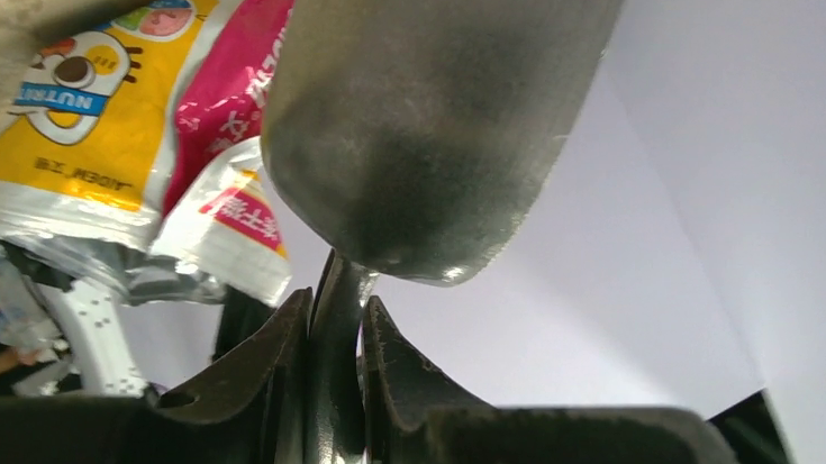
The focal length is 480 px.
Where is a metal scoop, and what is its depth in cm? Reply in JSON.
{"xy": [446, 37], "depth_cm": 8.3}
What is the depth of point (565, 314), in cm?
85.7
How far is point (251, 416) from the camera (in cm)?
5.9
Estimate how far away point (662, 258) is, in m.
0.828
